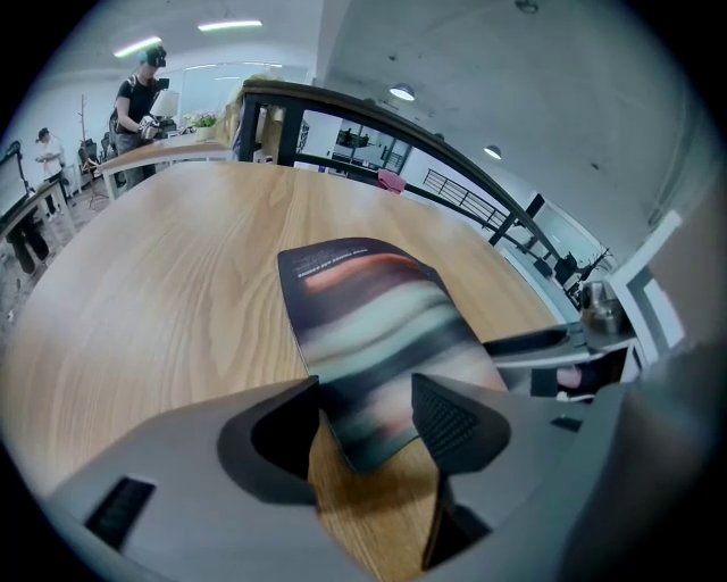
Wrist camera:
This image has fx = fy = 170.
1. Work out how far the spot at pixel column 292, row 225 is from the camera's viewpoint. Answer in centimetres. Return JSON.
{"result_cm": 21.4}
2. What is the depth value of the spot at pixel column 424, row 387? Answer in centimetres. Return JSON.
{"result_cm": 7.7}
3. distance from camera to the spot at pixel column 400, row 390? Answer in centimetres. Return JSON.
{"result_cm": 10.6}
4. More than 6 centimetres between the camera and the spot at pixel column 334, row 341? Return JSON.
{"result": true}
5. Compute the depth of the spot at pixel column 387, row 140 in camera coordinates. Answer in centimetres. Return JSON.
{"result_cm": 492.0}
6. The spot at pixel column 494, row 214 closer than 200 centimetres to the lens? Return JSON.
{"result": false}
